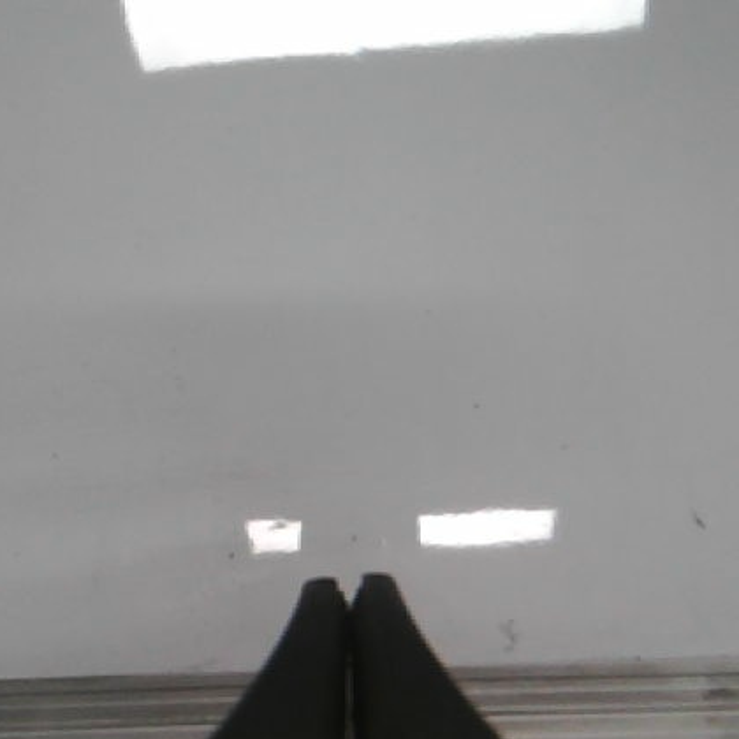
Input: Give the straight-line distance between the ledge at <699, 706> and the tool tip. In metres, please. Number only.
Output: 0.070
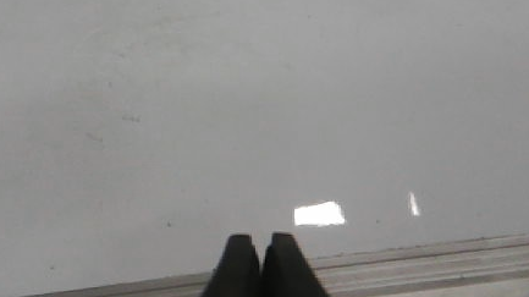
Input: Give the straight-line distance between the ledge at <453, 267> and the tool tip. In metres, please. Number only.
Output: 0.086
